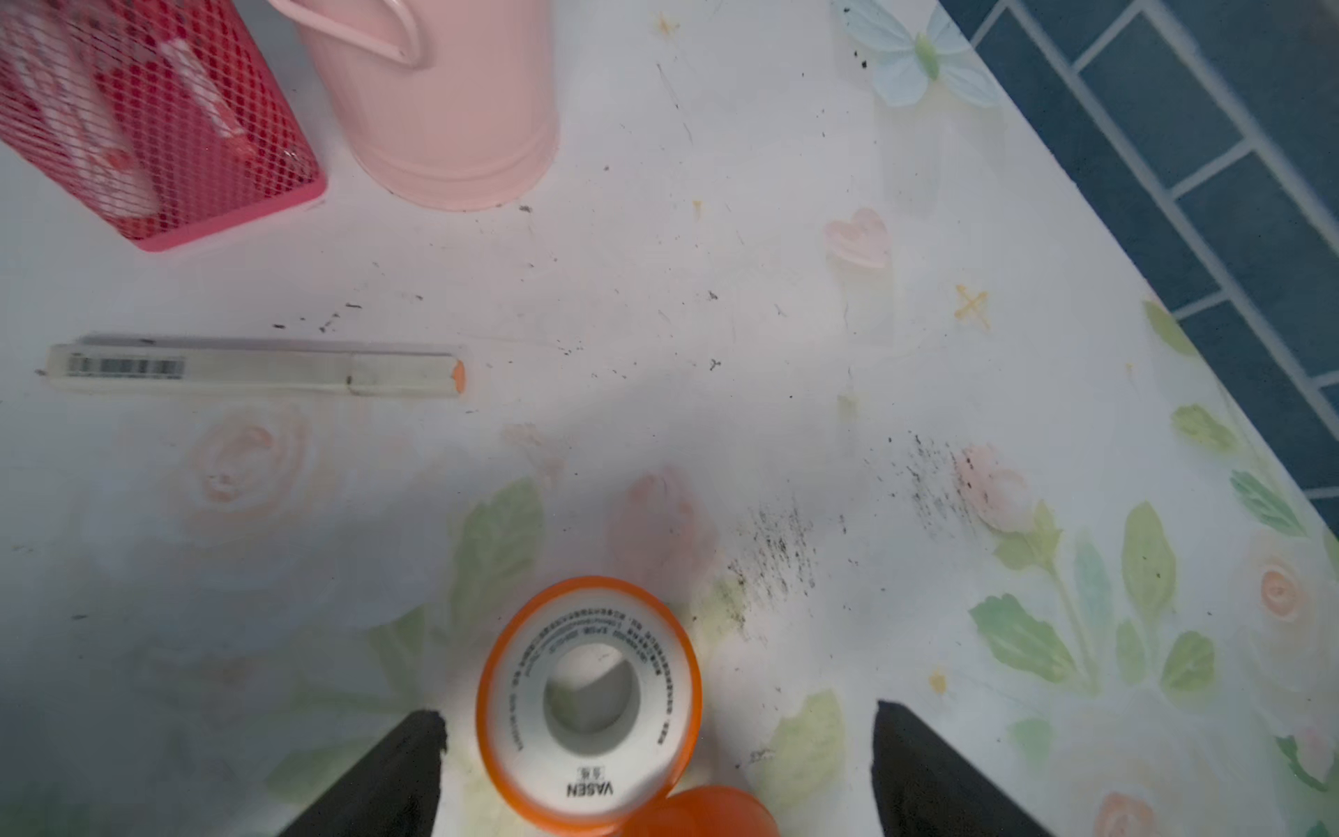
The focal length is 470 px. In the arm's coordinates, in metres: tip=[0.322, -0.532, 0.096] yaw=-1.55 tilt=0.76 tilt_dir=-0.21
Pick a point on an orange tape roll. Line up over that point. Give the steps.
Orange tape roll: pixel (588, 702)
Spot straight below the gripper: (610, 656)
Error right in the image ≈ -0.007 m
Error up in the image ≈ -0.014 m
Image right, in the arm's axes = (cos(yaw), sin(yaw)) = (cos(-1.55), sin(-1.55)) = (0.021, -1.000)
Image up, in the arm's axes = (-sin(yaw), cos(yaw)) = (1.000, 0.021)
Move = error right * image right + error up * image up = -0.007 * (0.021, -1.000) + (-0.014) * (1.000, 0.021) = (-0.014, 0.007) m
Goal = tip + move = (0.322, -0.532) + (-0.014, 0.007) = (0.308, -0.525) m
Distance to move = sqrt((-0.014)^2 + 0.007^2) = 0.016 m
Lined up to begin with (within 0.02 m)? 0.016 < 0.02, so yes
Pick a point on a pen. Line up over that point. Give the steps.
Pen: pixel (254, 370)
Spot straight below the gripper: (610, 656)
Error right in the image ≈ -0.127 m
Error up in the image ≈ 0.092 m
Image right, in the arm's axes = (cos(yaw), sin(yaw)) = (cos(-1.55), sin(-1.55)) = (0.021, -1.000)
Image up, in the arm's axes = (-sin(yaw), cos(yaw)) = (1.000, 0.021)
Move = error right * image right + error up * image up = -0.127 * (0.021, -1.000) + 0.092 * (1.000, 0.021) = (0.089, 0.129) m
Goal = tip + move = (0.322, -0.532) + (0.089, 0.129) = (0.411, -0.403) m
Distance to move = sqrt(0.089^2 + 0.129^2) = 0.157 m
Lined up to begin with (within 0.02 m)? 0.157 >= 0.02, so no
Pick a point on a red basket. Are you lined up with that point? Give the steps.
Red basket: pixel (146, 117)
Spot straight below the gripper: (610, 656)
Error right in the image ≈ -0.148 m
Error up in the image ≈ 0.151 m
Image right, in the arm's axes = (cos(yaw), sin(yaw)) = (cos(-1.55), sin(-1.55)) = (0.021, -1.000)
Image up, in the arm's axes = (-sin(yaw), cos(yaw)) = (1.000, 0.021)
Move = error right * image right + error up * image up = -0.148 * (0.021, -1.000) + 0.151 * (1.000, 0.021) = (0.148, 0.151) m
Goal = tip + move = (0.322, -0.532) + (0.148, 0.151) = (0.470, -0.381) m
Distance to move = sqrt(0.148^2 + 0.151^2) = 0.211 m
Lined up (within 0.02 m)? 0.211 >= 0.02, so no
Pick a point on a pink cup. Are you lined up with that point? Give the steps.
Pink cup: pixel (441, 109)
Spot straight below the gripper: (610, 656)
Error right in the image ≈ -0.065 m
Error up in the image ≈ 0.165 m
Image right, in the arm's axes = (cos(yaw), sin(yaw)) = (cos(-1.55), sin(-1.55)) = (0.021, -1.000)
Image up, in the arm's axes = (-sin(yaw), cos(yaw)) = (1.000, 0.021)
Move = error right * image right + error up * image up = -0.065 * (0.021, -1.000) + 0.165 * (1.000, 0.021) = (0.164, 0.068) m
Goal = tip + move = (0.322, -0.532) + (0.164, 0.068) = (0.486, -0.464) m
Distance to move = sqrt(0.164^2 + 0.068^2) = 0.178 m
Lined up (within 0.02 m)? 0.178 >= 0.02, so no
